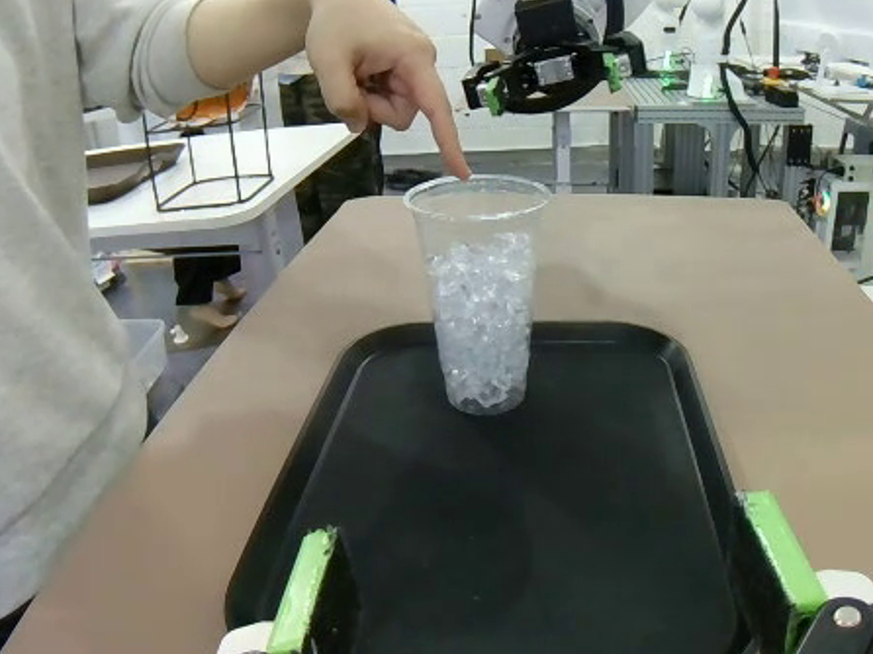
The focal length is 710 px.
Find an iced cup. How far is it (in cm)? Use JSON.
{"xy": [478, 222], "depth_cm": 40.8}
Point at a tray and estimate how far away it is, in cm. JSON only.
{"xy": [539, 549], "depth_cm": 36.6}
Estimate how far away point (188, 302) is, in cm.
246.9
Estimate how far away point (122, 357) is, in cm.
51.4
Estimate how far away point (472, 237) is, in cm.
41.5
